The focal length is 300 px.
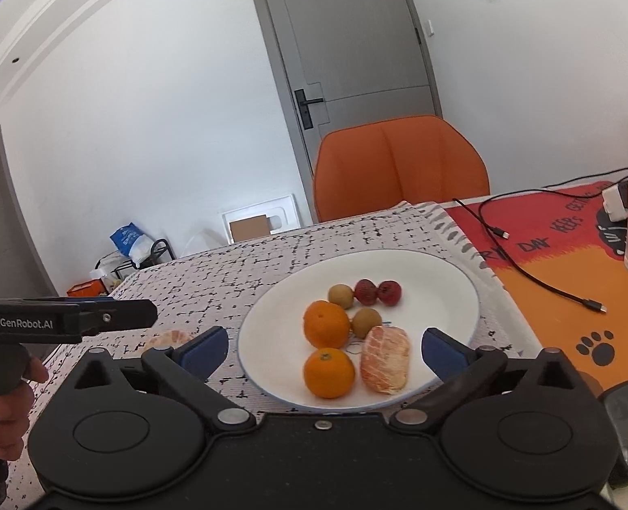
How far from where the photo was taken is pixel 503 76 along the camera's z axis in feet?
2.540

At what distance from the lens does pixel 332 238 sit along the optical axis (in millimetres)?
474

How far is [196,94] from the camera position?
1525 millimetres

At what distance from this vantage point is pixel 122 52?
1.360m

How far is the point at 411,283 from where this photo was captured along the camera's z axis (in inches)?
11.44

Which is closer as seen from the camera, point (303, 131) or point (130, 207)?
point (303, 131)

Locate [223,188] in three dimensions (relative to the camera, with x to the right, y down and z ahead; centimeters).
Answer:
(-55.5, -40.5, 177.2)

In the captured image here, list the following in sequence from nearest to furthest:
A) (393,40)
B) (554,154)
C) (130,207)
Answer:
1. (554,154)
2. (393,40)
3. (130,207)

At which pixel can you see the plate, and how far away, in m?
[437,273], 0.272 m

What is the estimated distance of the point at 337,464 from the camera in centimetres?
4.4

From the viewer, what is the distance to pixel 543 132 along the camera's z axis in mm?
676

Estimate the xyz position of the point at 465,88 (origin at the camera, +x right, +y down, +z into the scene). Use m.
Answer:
(0.690, -0.769, 1.109)

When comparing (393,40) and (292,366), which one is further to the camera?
(393,40)

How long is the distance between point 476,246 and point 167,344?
40.3cm

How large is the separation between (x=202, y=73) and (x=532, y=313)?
188.7 centimetres

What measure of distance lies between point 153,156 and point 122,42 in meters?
0.890

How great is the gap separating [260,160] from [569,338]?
171.7 centimetres

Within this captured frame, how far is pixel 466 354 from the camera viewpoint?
89 mm
